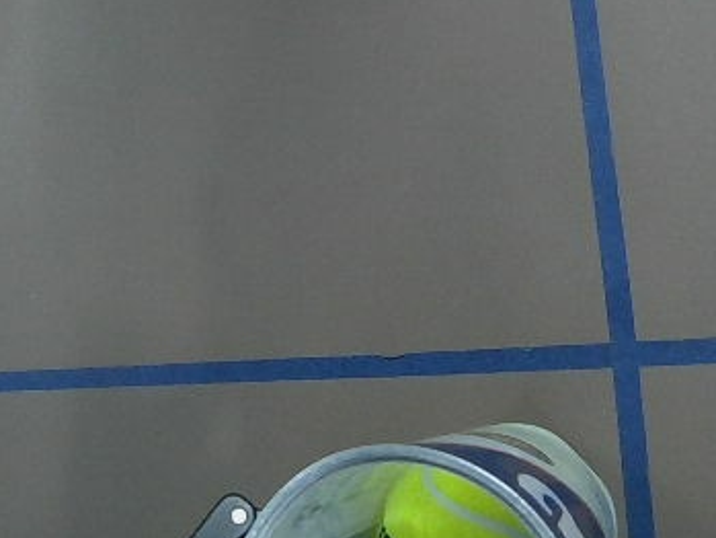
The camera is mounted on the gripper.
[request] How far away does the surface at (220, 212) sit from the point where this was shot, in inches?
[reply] That's 17.8 inches.
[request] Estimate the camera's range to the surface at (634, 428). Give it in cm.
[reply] About 39.0 centimetres.
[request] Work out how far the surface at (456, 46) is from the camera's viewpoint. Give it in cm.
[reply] That's 43.0 centimetres.
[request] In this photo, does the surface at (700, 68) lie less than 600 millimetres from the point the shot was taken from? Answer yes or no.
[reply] yes
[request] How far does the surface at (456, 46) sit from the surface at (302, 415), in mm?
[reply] The distance is about 181 millimetres.
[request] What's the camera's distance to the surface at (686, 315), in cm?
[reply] Roughly 39.0 centimetres.
